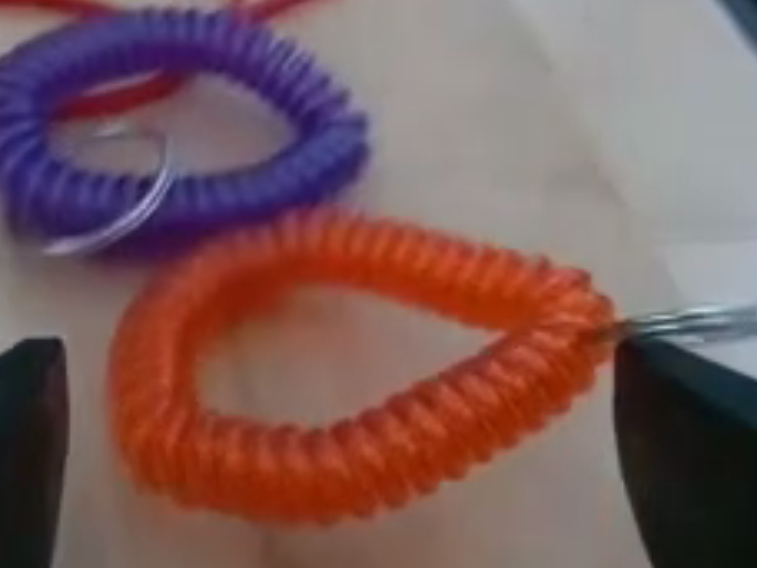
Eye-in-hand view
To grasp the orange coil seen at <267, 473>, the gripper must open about 5.0cm.
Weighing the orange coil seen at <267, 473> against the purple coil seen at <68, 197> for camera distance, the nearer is the orange coil.
